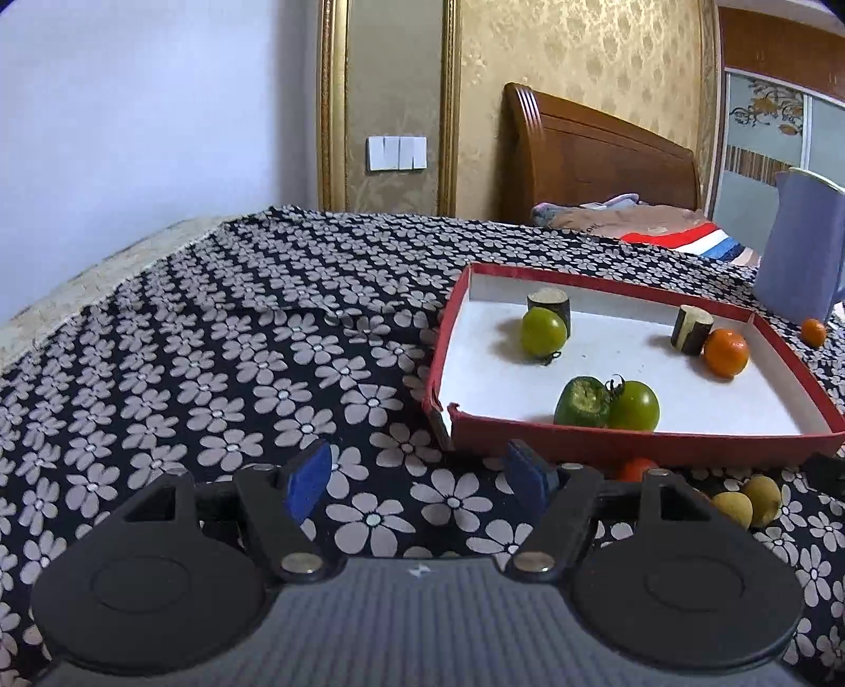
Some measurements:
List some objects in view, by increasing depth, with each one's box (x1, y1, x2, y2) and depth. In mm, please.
- small yellow-green fruit: [711, 491, 753, 530], 139 mm
- red tomato: [617, 458, 659, 482], 170 mm
- green tomato: [608, 380, 660, 432], 192 mm
- cucumber piece: [554, 376, 611, 428], 199 mm
- red and white box: [423, 264, 845, 469], 244 mm
- orange fruit: [703, 329, 749, 379], 249 mm
- green tomato: [521, 307, 568, 358], 266 mm
- eggplant piece: [671, 305, 714, 356], 273 mm
- eggplant piece: [527, 287, 572, 337], 285 mm
- white light switch: [367, 136, 386, 172], 913 mm
- white light switch: [383, 136, 400, 170], 921 mm
- white light switch: [398, 136, 415, 170], 947 mm
- white light switch: [412, 136, 427, 170], 965 mm
- wooden headboard: [502, 83, 700, 224], 1189 mm

